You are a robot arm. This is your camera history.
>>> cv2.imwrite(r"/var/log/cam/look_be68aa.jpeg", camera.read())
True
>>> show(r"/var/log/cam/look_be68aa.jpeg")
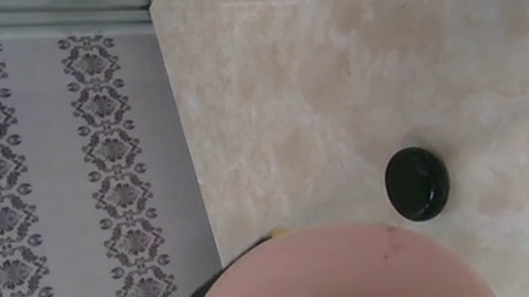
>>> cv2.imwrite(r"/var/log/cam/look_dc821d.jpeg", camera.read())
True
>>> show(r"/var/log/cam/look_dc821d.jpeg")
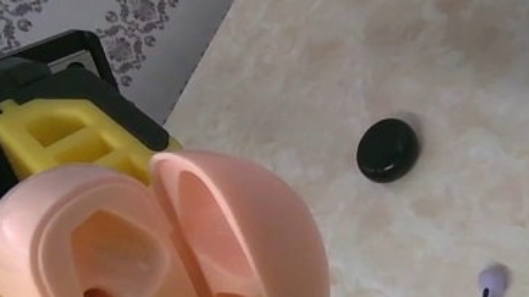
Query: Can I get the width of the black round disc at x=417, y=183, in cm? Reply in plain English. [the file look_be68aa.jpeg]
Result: The true width of the black round disc at x=417, y=183 is 4.4 centimeters.
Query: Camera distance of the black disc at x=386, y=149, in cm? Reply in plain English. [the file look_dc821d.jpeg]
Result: From the lens, the black disc at x=386, y=149 is about 40.8 centimeters away.
